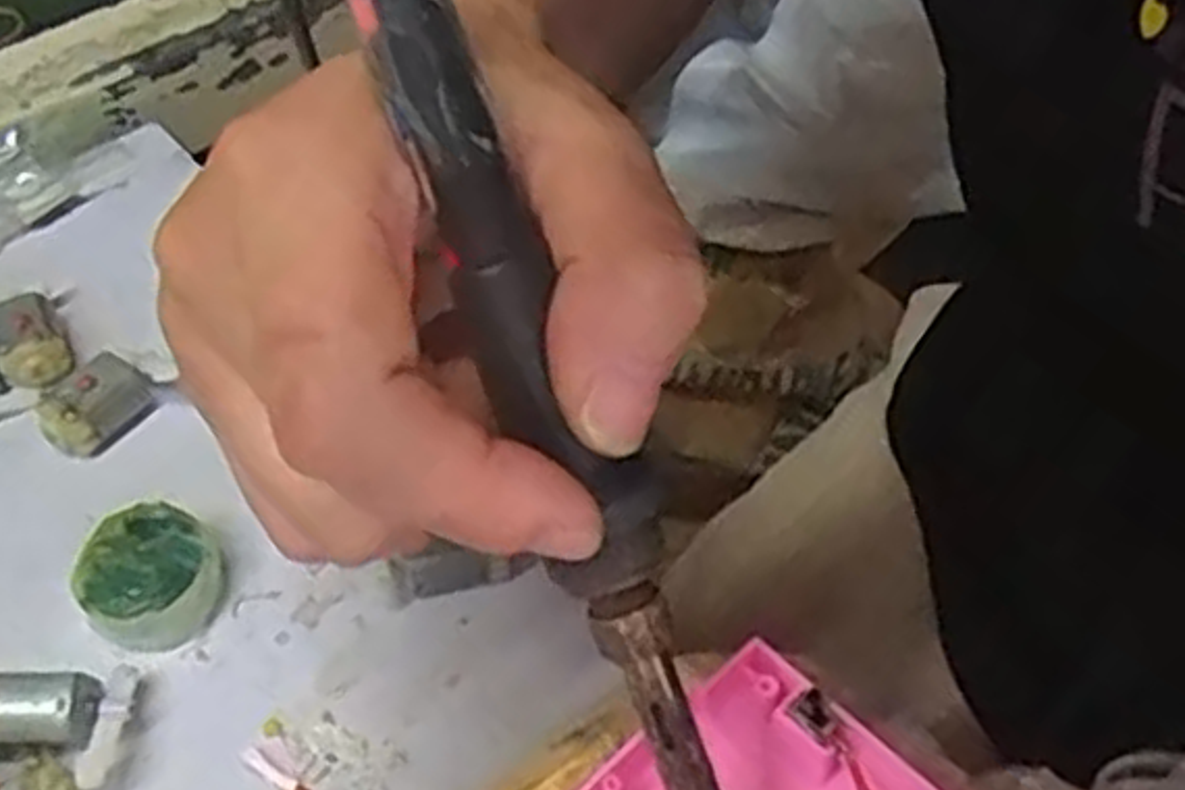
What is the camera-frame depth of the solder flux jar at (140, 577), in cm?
30.8
